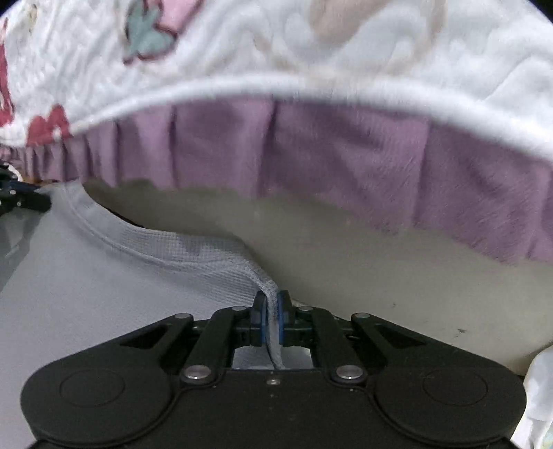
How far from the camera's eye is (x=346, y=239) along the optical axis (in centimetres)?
18.0

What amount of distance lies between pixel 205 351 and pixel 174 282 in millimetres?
119

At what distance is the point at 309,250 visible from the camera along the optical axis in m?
0.199

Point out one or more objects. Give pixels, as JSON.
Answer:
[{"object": "purple frill", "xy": [311, 151]}, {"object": "bed", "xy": [380, 269]}]

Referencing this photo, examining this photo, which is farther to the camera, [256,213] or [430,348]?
[256,213]

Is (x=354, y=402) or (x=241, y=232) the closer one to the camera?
(x=354, y=402)

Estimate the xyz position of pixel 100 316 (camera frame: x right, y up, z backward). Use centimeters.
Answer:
(-12.9, -5.7, -15.6)

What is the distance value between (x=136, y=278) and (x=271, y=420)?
168 millimetres

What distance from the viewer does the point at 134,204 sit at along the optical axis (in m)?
0.249

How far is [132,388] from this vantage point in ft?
0.143

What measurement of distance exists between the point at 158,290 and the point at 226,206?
8.5 cm

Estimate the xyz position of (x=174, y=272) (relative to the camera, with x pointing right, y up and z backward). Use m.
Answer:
(-0.071, -0.024, -0.177)

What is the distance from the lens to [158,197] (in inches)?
9.10

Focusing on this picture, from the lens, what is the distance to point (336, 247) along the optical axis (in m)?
0.188

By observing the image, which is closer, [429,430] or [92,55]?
[429,430]

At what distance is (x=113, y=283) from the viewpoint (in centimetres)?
17.1

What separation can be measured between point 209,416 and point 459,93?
144 millimetres

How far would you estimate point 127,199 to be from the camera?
0.251 m
